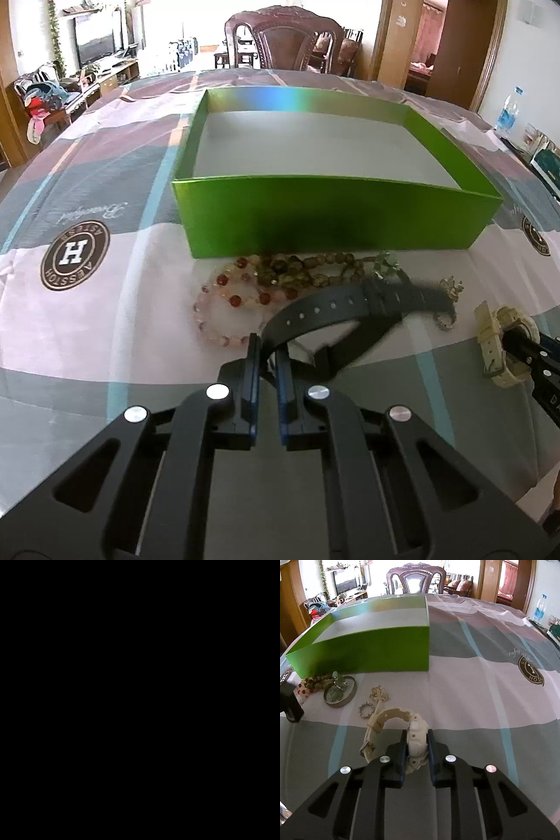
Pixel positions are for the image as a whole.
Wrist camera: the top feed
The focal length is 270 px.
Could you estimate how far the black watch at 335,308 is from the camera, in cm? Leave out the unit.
9.0
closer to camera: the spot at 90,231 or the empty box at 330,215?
empty box at 330,215
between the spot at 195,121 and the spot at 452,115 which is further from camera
spot at 452,115
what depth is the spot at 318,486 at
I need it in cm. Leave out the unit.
11.7
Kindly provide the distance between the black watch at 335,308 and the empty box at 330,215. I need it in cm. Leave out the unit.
10.0
